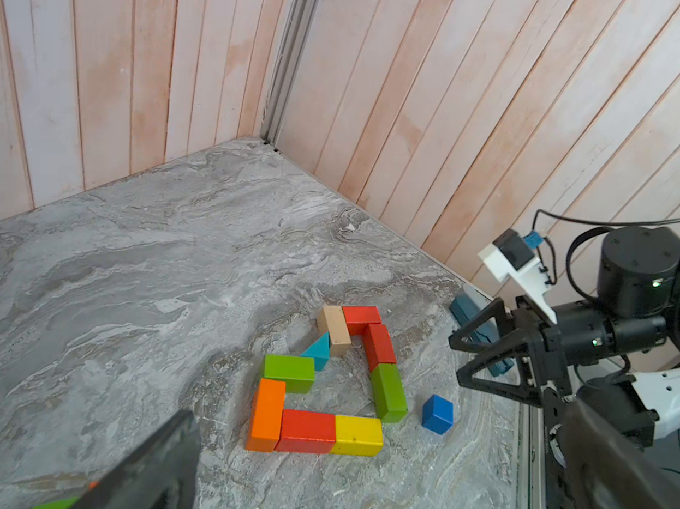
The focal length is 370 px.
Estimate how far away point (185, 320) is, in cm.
44.9
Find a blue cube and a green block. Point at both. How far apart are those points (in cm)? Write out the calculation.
Blue cube: pixel (439, 410), depth ≈ 47.8 cm
Green block: pixel (293, 371), depth ≈ 42.9 cm
Difference in the image plane ≈ 19.1 cm
Depth difference = 47.8 − 42.9 = 4.9 cm
Distance = √(difference in the image plane² + depth difference²) = √(19.1² + 4.9²) = 19.7 cm
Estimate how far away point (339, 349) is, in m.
0.494
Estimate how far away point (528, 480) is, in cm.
49.5
